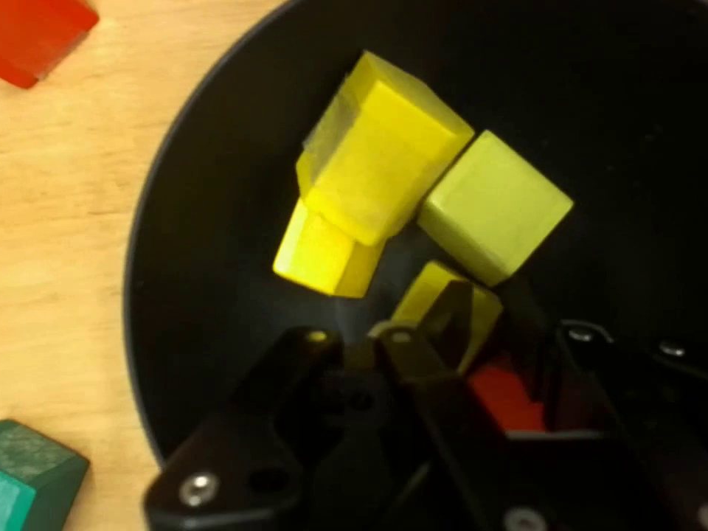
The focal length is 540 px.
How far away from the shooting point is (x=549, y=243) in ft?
0.568

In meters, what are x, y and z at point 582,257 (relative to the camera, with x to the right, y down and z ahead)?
(0.074, -0.003, 0.171)

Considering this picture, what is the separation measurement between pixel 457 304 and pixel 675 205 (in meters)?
0.069

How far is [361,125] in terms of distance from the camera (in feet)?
0.450

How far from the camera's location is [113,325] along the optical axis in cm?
21.1

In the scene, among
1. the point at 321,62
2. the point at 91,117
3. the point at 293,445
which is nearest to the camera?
the point at 293,445

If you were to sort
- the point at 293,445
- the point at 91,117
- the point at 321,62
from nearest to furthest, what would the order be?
the point at 293,445, the point at 321,62, the point at 91,117

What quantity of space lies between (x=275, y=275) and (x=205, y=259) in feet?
0.093

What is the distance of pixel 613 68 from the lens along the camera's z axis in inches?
5.50

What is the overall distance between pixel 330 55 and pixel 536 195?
0.223ft

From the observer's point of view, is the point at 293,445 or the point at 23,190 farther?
the point at 23,190

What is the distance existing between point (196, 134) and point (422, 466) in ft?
0.304

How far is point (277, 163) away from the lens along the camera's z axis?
16.3cm

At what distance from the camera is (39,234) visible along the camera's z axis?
0.705 feet

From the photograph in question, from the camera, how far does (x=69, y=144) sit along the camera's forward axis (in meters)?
0.211

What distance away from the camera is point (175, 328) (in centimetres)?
14.3

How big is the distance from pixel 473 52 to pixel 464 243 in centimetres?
5.4

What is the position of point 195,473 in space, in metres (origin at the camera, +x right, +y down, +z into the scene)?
(-0.024, 0.032, 0.085)

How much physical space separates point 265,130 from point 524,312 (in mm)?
86

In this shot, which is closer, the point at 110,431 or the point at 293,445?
the point at 293,445

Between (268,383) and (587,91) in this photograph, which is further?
(587,91)

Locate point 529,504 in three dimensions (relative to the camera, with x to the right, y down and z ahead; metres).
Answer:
(0.023, 0.031, 0.068)

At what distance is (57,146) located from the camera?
0.697 ft
